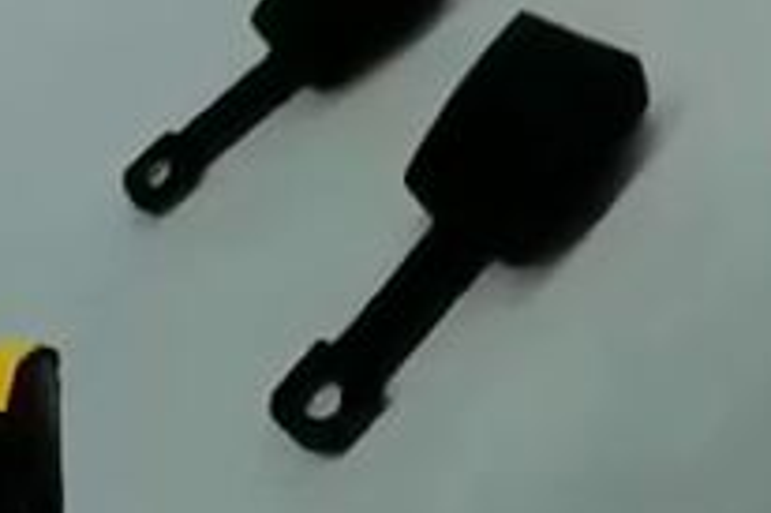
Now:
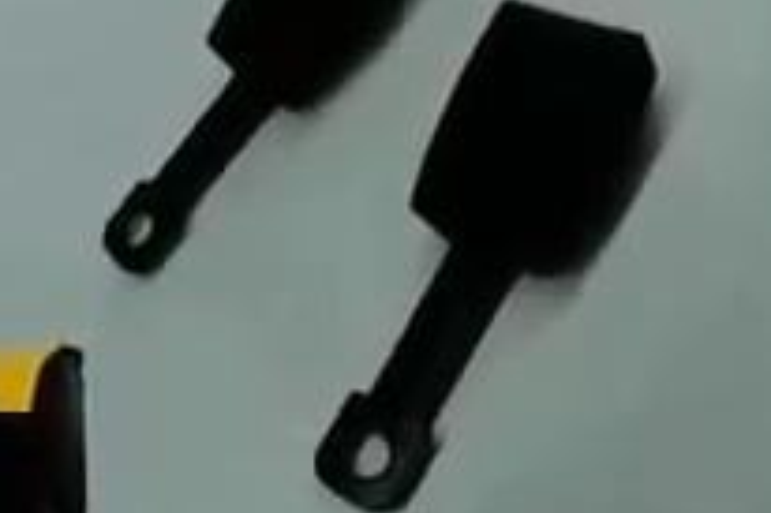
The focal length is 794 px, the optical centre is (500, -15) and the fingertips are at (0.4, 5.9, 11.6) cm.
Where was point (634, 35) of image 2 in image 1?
[630, 56]
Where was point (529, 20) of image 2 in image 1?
[538, 32]
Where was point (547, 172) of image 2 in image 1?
[533, 168]
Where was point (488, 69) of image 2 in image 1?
[494, 69]
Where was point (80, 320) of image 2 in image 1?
[87, 253]
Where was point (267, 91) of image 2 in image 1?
[298, 70]
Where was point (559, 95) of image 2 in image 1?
[556, 101]
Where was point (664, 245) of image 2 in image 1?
[639, 249]
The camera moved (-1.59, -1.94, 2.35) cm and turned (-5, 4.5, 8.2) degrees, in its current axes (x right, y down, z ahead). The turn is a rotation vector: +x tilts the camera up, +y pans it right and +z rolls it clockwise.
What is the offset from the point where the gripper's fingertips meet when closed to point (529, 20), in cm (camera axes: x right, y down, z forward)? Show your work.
In image 1: (538, 32)
Lens distortion: small
Without the rotation = (538, 32) rotated by (5, -4.5, -8.2) degrees = (477, -39)
Shift in y = -39 - 20 = -59 px
Pixels from centre = -39 - (-15) = -24 px
Depth = (focal length * move down - pixels from centre * move ahead) / shift = (794 * (-1.94) - (-24) * 2.35) / (-59) = (-1540.36 - (-56.4)) / (-59) = -1483.96 / (-59) = 25.2 cm
Right of the camera = (x - centre x) * depth / focal length = (529 - 500) * 25.2 / 794 = 0.9 cm
Down from the camera = (y - centre y) * depth / focal length = (20 - (-15)) * 25.2 / 794 = 1.1 cm
From the fingertips = (right, down, depth) - fingertips = (0.9, 1.1, 25.2) - (0.4, 5.9, 11.6) = (0.5, -4.8, 13.6) cm
Between the fingers? no
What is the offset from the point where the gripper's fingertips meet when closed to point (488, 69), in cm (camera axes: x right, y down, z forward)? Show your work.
In image 1: (494, 69)
Lens distortion: small
Without the rotation = (494, 69) rotated by (5, -4.5, -8.2) degrees = (439, 4)
Shift in y = 4 - 69 = -65 px
Pixels from centre = 4 - (-15) = 19 px
Depth = (focal length * move down - pixels from centre * move ahead) / shift = (794 * (-1.94) - 19 * 2.35) / (-65) = (-1540.36 - 44.65) / (-65) = -1585.01 / (-65) = 24.4 cm
Right of the camera = (x - centre x) * depth / focal length = (488 - 500) * 24.4 / 794 = -0.4 cm
Down from the camera = (y - centre y) * depth / focal length = (69 - (-15)) * 24.4 / 794 = 2.6 cm
From the fingertips = (right, down, depth) - fingertips = (-0.4, 2.6, 24.4) - (0.4, 5.9, 11.6) = (-0.8, -3.3, 12.8) cm
Between the fingers? no
